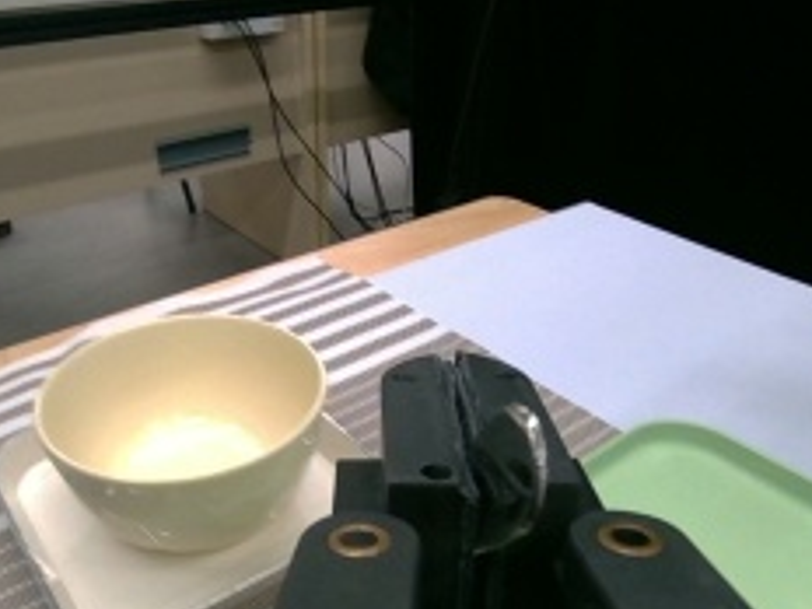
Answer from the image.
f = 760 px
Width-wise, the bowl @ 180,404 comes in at 11 cm.
